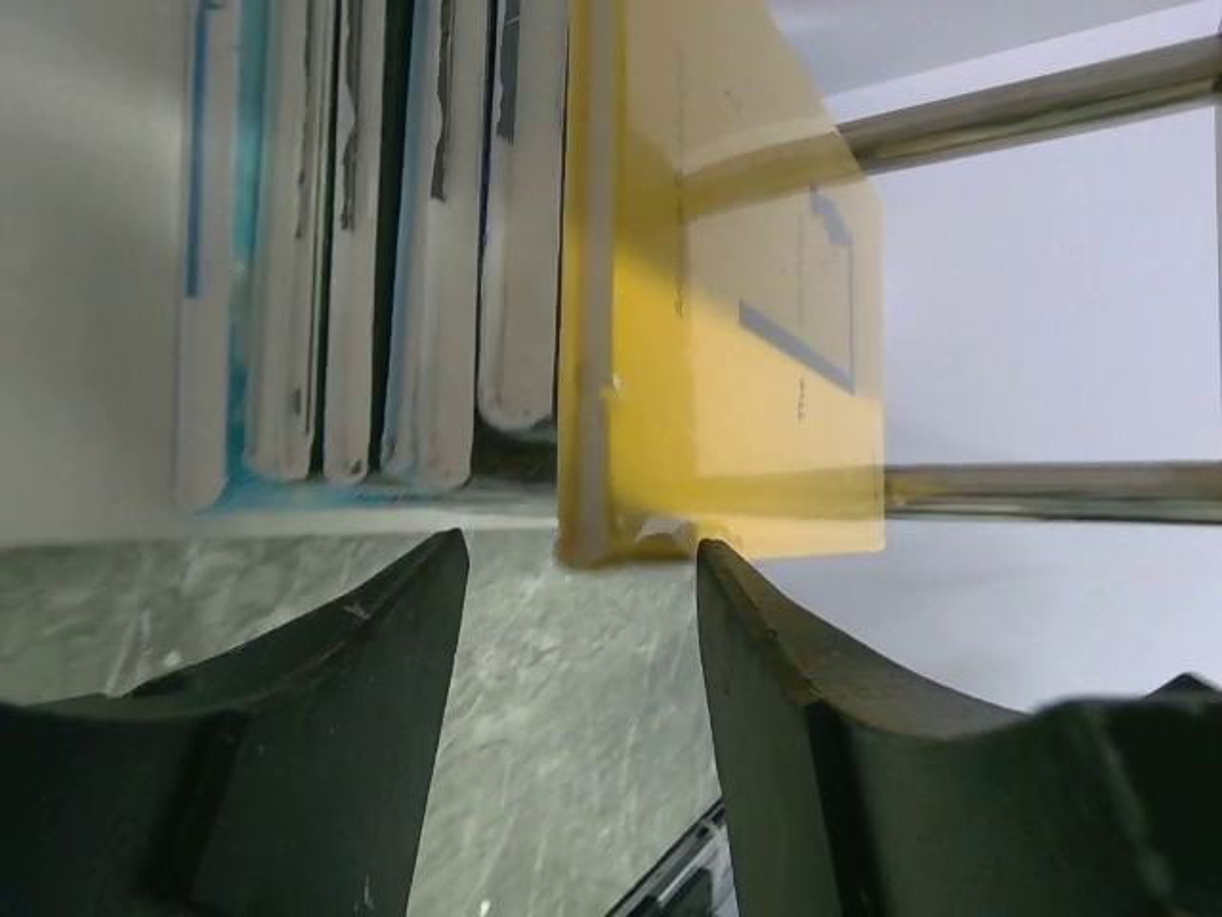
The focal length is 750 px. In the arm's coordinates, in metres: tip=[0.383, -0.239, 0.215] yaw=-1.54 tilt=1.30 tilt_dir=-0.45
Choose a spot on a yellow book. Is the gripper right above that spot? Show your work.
Yellow book: pixel (722, 281)
Where the gripper would land: (578, 552)
Offset right in the picture ~ 0.026 m
Offset up in the picture ~ 0.061 m
Picture right, in the arm's axes = (cos(yaw), sin(yaw)) = (cos(-1.54), sin(-1.54)) = (0.031, -1.000)
Picture up, in the arm's axes = (-sin(yaw), cos(yaw)) = (1.000, 0.031)
Move = offset right * picture right + offset up * picture up = 0.026 * (0.031, -1.000) + 0.061 * (1.000, 0.031) = (0.062, -0.024) m
Target = tip + move = (0.383, -0.239) + (0.062, -0.024) = (0.445, -0.263) m
Length of the move = sqrt(0.062**2 + (-0.024)**2) = 0.066 m
Lined up (within 0.02 m)? 0.066 >= 0.02, so no
